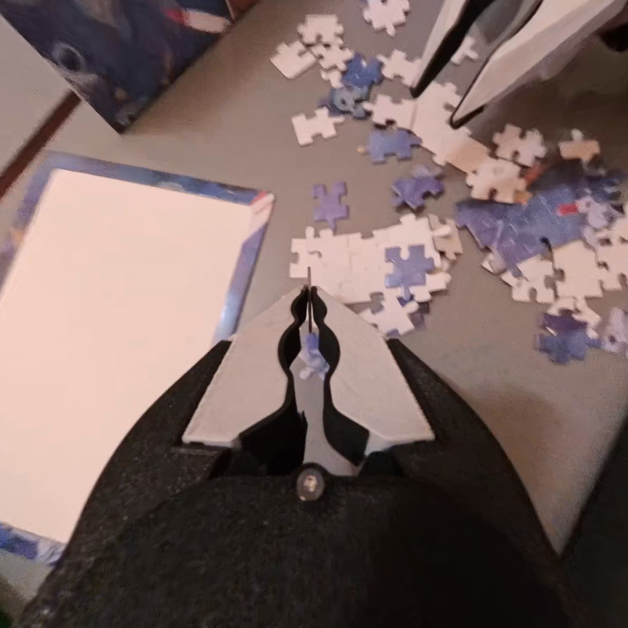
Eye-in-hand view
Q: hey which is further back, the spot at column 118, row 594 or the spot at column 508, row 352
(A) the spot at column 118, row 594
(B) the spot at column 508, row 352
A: B
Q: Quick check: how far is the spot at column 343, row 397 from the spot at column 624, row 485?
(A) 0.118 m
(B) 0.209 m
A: B
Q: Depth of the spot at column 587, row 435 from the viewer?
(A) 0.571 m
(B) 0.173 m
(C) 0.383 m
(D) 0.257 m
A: B
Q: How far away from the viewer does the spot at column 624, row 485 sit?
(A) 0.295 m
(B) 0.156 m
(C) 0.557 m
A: B
